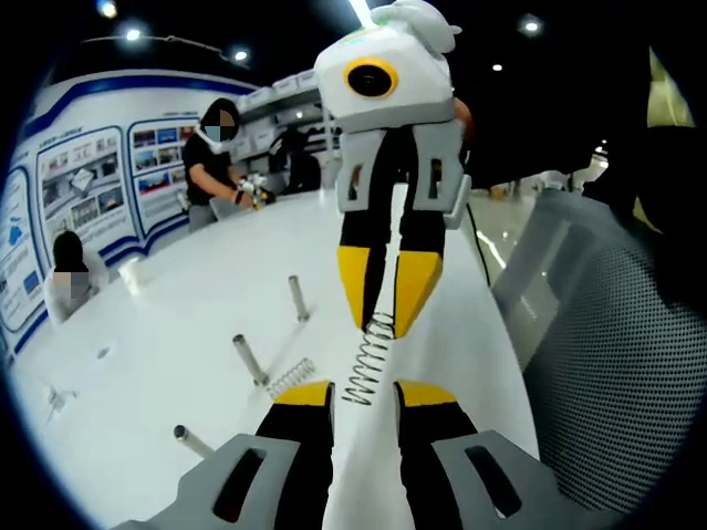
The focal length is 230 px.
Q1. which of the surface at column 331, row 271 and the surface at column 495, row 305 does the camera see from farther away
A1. The surface at column 331, row 271

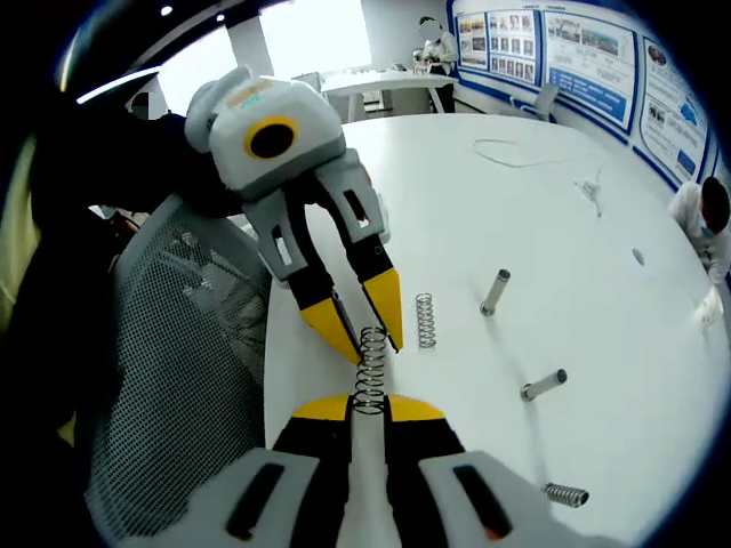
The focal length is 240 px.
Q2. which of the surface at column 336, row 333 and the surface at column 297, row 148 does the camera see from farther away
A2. The surface at column 336, row 333

